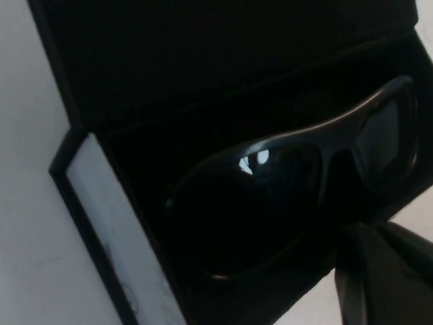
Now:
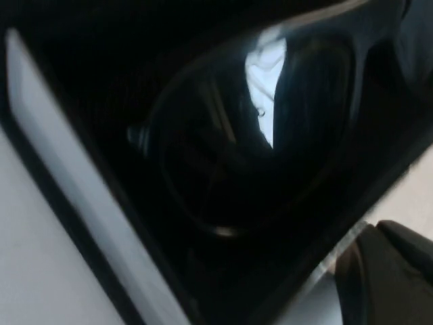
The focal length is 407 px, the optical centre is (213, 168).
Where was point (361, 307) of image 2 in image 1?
on the gripper
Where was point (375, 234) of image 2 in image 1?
on the gripper
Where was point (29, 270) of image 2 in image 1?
[51, 286]
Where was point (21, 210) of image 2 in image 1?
[51, 237]
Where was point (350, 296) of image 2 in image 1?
on the gripper
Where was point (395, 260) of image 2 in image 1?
on the gripper
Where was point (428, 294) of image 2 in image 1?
on the gripper
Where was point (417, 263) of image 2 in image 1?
on the gripper
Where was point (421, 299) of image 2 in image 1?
on the gripper
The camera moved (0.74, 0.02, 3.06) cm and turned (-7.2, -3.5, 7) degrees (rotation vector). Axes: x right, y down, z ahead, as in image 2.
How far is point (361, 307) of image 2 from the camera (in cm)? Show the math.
Match in image 1: it moves with the camera, so can't triangulate
Depth by eye ~ 7.5 cm
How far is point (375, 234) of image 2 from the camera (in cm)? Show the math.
Match in image 1: it moves with the camera, so can't triangulate
Depth by eye ~ 10.3 cm
